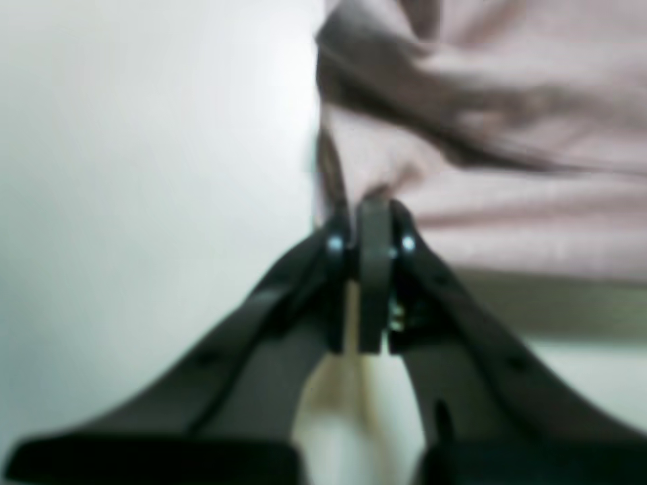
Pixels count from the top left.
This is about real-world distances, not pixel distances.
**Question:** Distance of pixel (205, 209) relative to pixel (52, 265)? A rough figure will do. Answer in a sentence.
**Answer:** distance from pixel (52, 265) to pixel (205, 209) is roughly 7 centimeters

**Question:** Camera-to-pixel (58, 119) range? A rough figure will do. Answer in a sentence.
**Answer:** From where the picture was taken, pixel (58, 119) is about 17 centimeters away.

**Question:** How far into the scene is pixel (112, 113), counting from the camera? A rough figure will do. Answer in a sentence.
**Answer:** Pixel (112, 113) appears at a camera distance of 17 centimeters.

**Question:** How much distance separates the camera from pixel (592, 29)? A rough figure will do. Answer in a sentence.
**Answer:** The depth of pixel (592, 29) is 15 centimeters.

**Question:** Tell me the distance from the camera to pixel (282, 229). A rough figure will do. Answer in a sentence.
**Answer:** The camera sees pixel (282, 229) at a depth of 17 centimeters.

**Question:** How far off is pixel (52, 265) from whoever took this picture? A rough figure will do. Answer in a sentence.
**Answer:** Seen from the camera, pixel (52, 265) lies at a depth of 17 centimeters.

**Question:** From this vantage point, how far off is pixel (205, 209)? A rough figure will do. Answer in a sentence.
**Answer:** The range from the camera to pixel (205, 209) is 17 centimeters.

